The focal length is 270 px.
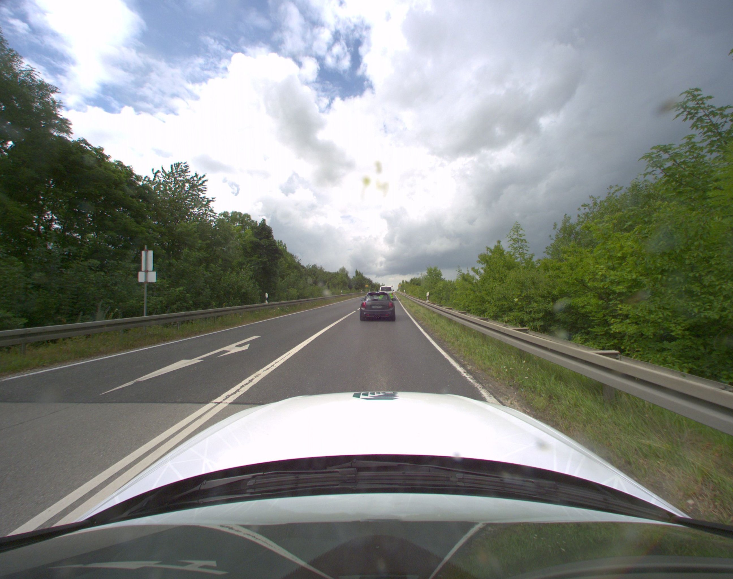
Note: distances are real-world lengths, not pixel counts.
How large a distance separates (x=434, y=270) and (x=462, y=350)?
91.9 feet

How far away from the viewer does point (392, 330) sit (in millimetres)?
10128

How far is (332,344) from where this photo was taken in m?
7.65

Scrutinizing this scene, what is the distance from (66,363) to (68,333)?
885 mm

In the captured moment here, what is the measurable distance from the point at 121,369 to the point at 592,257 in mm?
9607

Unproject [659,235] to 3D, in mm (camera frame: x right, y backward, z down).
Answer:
(3666, -3488, -651)

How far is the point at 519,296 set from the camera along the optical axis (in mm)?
8372

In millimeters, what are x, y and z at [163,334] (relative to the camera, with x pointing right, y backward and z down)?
(-6553, -8631, 1458)

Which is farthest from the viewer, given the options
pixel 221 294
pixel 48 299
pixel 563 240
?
pixel 221 294

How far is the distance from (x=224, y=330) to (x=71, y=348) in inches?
165

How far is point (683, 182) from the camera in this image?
4.03m

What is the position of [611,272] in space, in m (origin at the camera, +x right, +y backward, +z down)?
(3.98, -4.55, -0.25)

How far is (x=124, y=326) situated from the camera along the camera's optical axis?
7730 mm

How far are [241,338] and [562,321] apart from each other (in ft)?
30.0

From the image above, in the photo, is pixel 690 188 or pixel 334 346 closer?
pixel 690 188

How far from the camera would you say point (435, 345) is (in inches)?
294

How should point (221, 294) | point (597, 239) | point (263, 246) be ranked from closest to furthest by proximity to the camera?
point (597, 239) < point (221, 294) < point (263, 246)

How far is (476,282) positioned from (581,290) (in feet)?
14.9

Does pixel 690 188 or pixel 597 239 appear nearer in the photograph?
pixel 690 188

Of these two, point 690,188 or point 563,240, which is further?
point 563,240

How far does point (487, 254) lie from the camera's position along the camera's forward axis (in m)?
11.7

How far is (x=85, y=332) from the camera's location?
6813 millimetres

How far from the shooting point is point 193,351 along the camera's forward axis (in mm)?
6925
